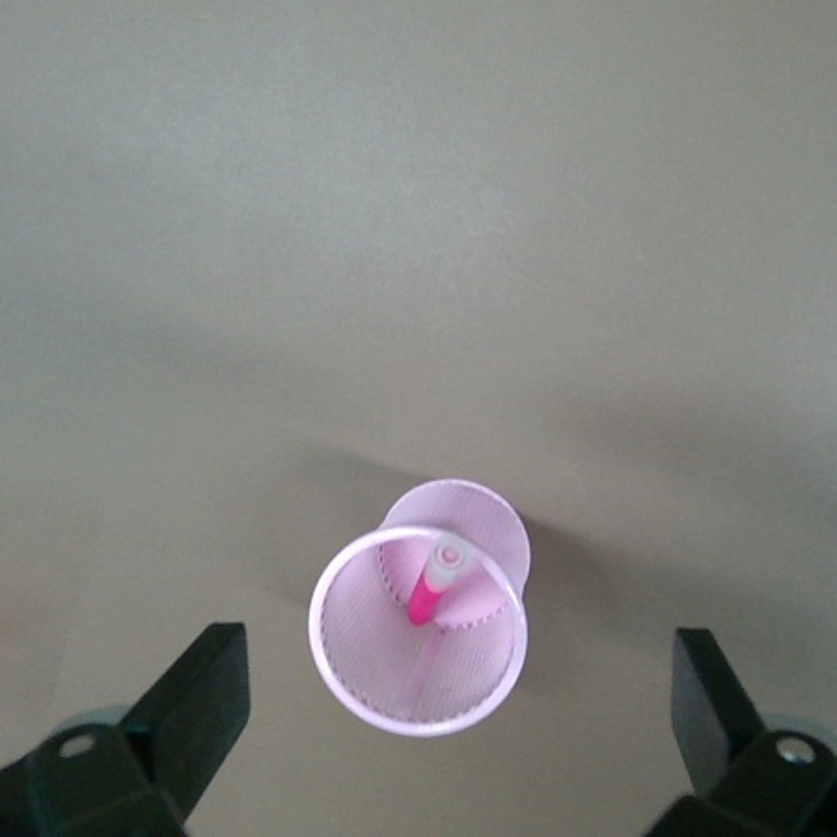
**Question:** How far are the fingers' ends from the pink marker near [429, 582]?
a: 27.6 in
b: 15.8 in
c: 5.2 in
d: 9.0 in
**Answer:** c

